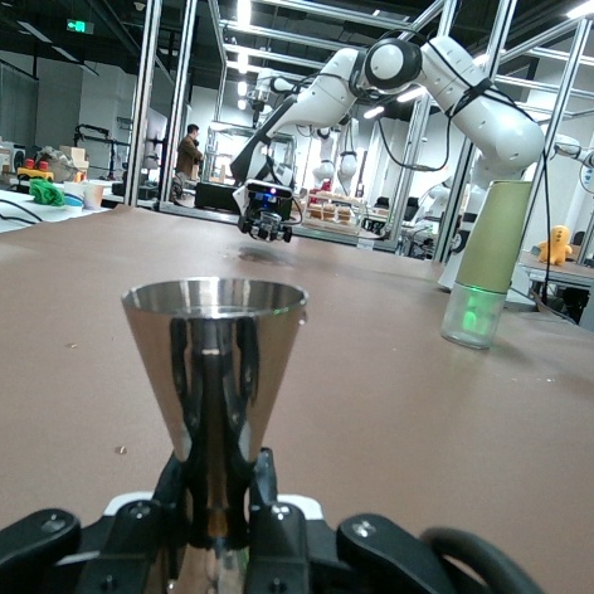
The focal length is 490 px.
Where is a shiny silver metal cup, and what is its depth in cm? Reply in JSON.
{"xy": [213, 336], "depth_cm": 9.7}
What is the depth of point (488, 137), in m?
0.993
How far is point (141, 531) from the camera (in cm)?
11.0
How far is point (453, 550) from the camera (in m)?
0.109
